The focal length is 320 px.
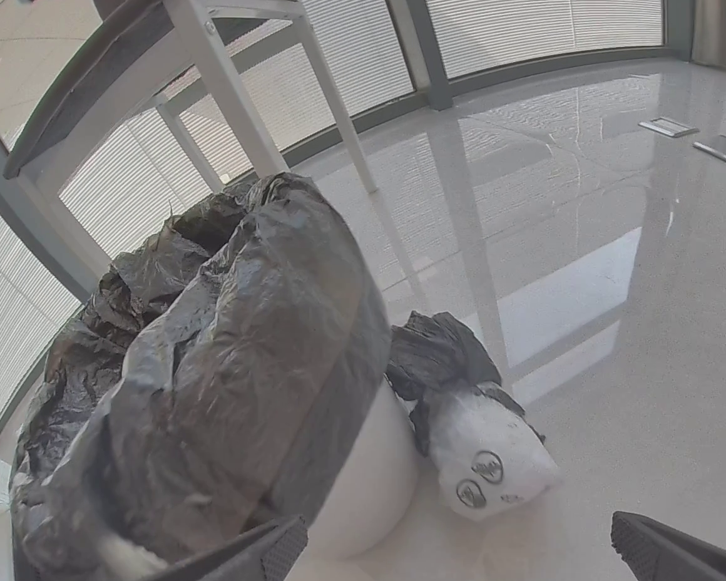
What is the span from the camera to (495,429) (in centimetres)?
18.3

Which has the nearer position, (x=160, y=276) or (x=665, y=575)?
(x=665, y=575)

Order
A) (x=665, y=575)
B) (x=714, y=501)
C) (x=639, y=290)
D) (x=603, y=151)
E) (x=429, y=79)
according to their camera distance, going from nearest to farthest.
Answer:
1. (x=665, y=575)
2. (x=714, y=501)
3. (x=639, y=290)
4. (x=603, y=151)
5. (x=429, y=79)

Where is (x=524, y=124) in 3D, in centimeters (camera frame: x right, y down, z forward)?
(39.0, -45.4, 75.2)

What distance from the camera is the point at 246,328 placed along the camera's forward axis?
10.7 centimetres

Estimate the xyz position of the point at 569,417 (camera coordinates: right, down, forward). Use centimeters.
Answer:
(18.0, 11.0, 23.1)

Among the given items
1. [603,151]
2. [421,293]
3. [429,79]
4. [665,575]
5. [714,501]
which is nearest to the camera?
[665,575]

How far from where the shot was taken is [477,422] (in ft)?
0.64

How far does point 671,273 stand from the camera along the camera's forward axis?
277 millimetres

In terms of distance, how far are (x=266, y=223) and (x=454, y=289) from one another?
31.6 centimetres

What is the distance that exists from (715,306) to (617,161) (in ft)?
1.30

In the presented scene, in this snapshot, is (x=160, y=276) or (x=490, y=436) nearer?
(x=490, y=436)

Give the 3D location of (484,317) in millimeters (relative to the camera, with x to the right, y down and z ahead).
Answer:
(140, 28, 359)

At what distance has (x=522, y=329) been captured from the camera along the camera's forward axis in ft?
1.06

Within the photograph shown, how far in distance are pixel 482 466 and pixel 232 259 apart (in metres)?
0.18

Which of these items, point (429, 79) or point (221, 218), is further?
point (429, 79)

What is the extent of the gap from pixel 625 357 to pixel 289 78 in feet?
4.17

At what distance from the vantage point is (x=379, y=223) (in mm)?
627

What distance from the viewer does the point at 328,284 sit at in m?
0.14

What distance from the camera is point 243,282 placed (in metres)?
0.12

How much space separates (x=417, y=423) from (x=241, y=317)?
19.9 centimetres

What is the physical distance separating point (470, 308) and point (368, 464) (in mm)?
246

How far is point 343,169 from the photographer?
945 millimetres
